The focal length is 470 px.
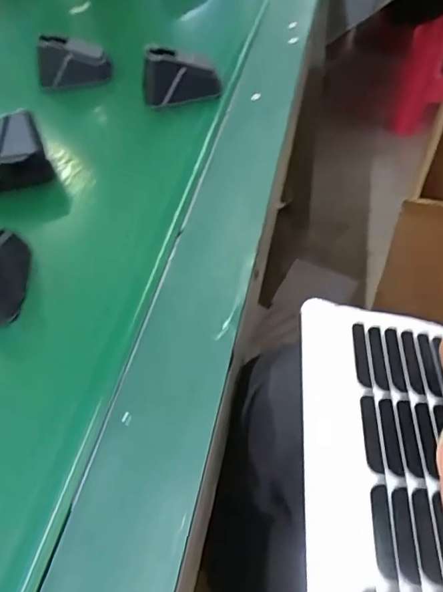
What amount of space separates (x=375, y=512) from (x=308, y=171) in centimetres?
130.4

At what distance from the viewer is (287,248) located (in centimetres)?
122.6

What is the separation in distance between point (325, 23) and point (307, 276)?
56.1 cm

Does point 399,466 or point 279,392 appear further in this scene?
point 279,392

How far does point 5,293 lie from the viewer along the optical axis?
0.278 meters

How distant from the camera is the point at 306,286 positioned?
117.2 centimetres

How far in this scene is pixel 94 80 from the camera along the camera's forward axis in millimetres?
457

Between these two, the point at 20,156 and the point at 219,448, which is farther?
the point at 20,156

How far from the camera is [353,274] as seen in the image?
3.838ft

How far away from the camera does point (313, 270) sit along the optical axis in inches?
46.28

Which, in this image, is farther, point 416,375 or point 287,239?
point 287,239

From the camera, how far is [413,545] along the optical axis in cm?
18.9

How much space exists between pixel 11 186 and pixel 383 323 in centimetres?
29.0

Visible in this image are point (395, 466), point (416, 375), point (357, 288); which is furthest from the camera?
point (357, 288)

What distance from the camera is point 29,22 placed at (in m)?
0.861

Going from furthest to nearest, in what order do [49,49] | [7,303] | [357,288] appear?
[357,288] > [49,49] > [7,303]

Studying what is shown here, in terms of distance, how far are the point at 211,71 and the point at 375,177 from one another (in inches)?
44.15

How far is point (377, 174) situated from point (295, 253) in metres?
0.406

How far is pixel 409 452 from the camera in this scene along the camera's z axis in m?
0.209

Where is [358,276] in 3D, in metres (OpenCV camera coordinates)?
(0.341, -0.049, 1.169)

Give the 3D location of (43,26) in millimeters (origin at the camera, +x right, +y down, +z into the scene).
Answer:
(-339, -514, 897)

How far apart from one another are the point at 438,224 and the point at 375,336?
1.254 ft

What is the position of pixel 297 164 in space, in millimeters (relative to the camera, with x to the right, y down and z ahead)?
(221, -385, 1375)
